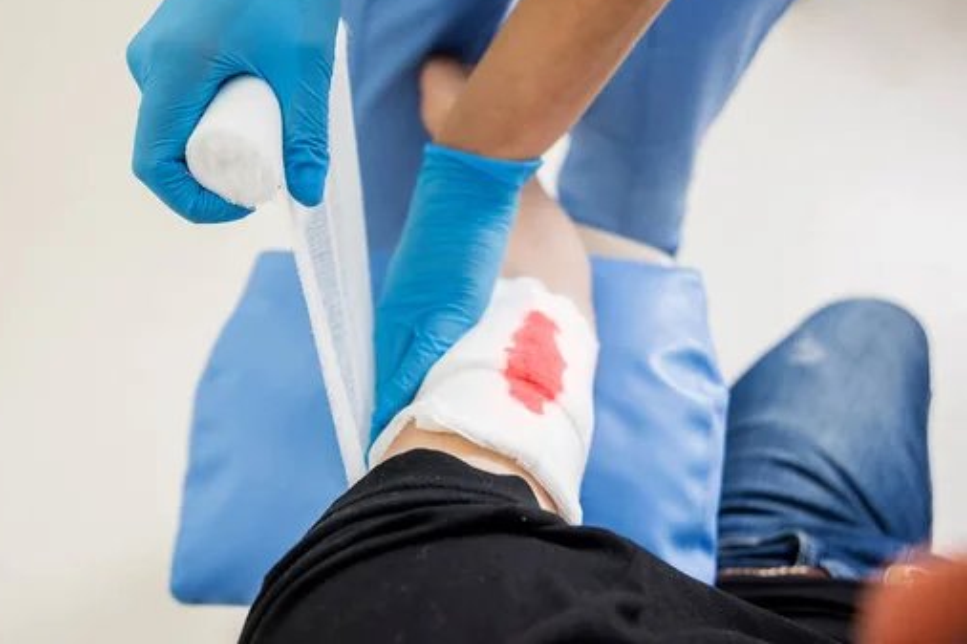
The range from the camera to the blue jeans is 953 mm.
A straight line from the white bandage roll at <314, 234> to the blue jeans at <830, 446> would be 442 mm long.
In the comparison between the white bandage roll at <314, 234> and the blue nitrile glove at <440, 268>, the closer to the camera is the white bandage roll.
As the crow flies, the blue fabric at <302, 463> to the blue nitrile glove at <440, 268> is 171 mm.
